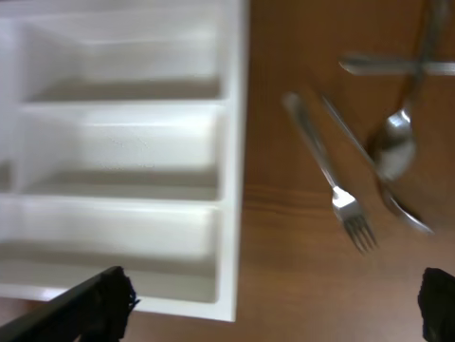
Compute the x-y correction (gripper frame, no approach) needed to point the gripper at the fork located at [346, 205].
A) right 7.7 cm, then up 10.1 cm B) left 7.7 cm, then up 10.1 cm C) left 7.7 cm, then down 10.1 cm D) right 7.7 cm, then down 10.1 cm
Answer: D) right 7.7 cm, then down 10.1 cm
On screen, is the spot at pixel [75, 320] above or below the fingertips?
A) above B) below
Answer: B) below
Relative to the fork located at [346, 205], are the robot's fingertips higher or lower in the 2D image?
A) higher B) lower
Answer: B) lower
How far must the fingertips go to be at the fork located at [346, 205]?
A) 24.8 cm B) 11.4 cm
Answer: A) 24.8 cm
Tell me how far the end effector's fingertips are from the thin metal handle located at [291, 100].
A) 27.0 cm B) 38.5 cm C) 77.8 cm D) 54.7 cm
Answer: A) 27.0 cm
